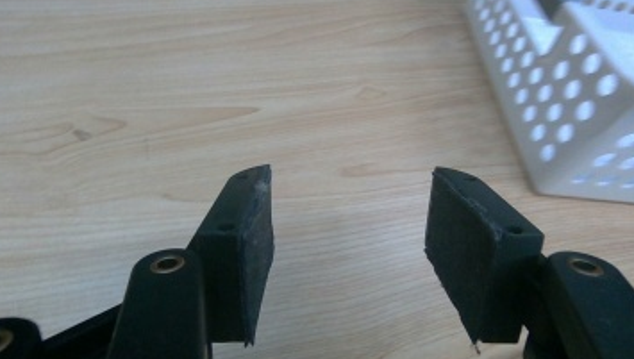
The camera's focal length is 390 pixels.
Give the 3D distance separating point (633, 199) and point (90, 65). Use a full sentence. Point (90, 65) lies at a distance from point (633, 199) of about 32.2 centimeters.
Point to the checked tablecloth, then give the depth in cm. This photo doesn't show any checked tablecloth.
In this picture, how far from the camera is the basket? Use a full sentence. In camera coordinates, the basket has a depth of 18.1 centimeters.
